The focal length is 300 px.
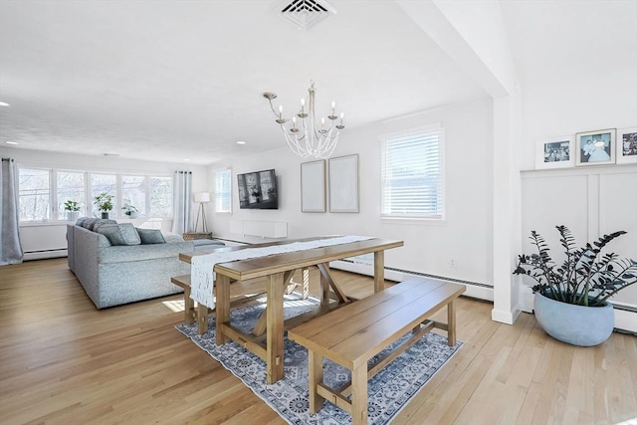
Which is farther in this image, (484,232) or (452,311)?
(484,232)

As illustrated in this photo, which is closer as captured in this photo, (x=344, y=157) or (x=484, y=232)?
(x=484, y=232)

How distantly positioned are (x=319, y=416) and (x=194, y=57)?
2.63m

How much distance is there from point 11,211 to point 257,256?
643 centimetres

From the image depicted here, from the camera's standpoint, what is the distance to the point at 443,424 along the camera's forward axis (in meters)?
1.50

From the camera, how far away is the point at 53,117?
381cm

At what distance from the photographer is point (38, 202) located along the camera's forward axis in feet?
20.3

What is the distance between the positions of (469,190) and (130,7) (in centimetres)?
342

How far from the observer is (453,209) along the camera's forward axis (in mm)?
3525

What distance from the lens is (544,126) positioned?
2.87 metres

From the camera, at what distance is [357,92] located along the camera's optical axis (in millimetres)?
3068

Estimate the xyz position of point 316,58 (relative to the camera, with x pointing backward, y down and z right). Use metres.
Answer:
(-2.35, -1.23, -0.02)

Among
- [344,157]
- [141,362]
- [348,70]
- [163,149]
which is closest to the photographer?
[141,362]

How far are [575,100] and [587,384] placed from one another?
236 centimetres

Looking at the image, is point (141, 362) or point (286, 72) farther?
point (286, 72)

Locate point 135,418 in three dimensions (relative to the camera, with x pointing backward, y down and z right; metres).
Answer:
(-1.56, 1.08, -0.96)

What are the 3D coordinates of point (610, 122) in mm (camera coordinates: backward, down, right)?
(-2531, -767, 2502)

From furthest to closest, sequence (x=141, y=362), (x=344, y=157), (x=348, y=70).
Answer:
(x=344, y=157) → (x=348, y=70) → (x=141, y=362)

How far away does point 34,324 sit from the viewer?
2791 millimetres

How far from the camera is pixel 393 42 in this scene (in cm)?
213

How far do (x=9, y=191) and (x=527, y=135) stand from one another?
8475mm

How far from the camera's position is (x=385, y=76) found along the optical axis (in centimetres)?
270

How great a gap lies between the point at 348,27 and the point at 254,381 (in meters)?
2.38
